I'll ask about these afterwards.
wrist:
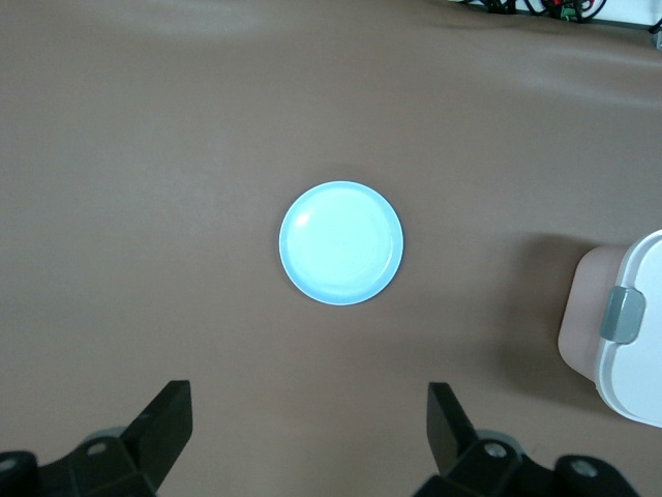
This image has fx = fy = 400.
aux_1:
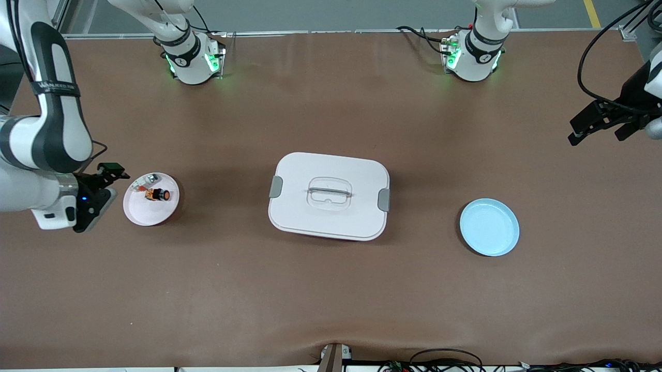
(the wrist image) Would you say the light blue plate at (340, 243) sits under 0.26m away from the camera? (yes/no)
no
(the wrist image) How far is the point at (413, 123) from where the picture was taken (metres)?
0.62m
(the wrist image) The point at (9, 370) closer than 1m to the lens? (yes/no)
yes
